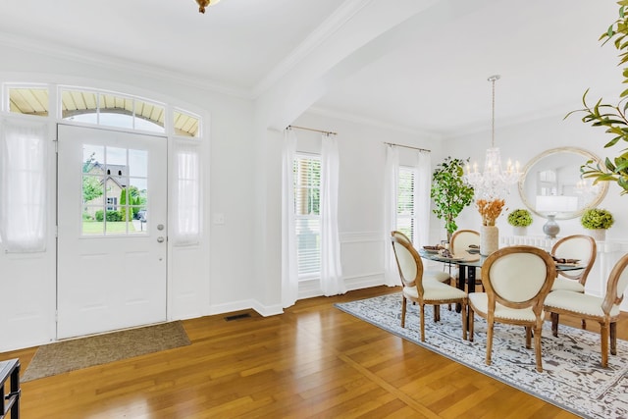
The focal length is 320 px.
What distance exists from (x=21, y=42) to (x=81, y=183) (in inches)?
53.7

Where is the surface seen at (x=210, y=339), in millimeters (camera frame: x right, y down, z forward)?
(-1062, 1329, 3289)

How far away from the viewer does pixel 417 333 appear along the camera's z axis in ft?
11.3

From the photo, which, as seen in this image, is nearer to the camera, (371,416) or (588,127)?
(371,416)

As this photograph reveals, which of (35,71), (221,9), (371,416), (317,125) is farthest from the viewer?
(317,125)

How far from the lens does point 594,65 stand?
339 centimetres

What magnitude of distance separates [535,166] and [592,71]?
1.82 meters

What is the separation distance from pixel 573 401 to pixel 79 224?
4.52 metres

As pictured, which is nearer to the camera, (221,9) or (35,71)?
(221,9)

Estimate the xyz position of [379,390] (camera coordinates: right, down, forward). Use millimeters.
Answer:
(492, 1360, 2414)

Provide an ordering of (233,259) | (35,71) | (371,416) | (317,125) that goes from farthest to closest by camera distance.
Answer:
(317,125)
(233,259)
(35,71)
(371,416)

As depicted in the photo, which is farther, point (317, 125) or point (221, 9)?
point (317, 125)

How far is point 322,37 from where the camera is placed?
2.84 metres

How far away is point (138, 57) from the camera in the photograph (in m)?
3.31

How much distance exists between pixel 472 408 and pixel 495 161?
2978mm

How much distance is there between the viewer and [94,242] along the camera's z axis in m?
3.36

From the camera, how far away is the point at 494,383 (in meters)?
2.50

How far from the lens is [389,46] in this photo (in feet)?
7.85

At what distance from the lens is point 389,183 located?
18.2 feet

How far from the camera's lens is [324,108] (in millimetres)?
4844

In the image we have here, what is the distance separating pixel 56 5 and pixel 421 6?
275cm

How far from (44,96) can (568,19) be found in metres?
4.80

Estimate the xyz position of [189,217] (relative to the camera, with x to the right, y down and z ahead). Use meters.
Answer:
(-1.49, 0.09, 3.84)
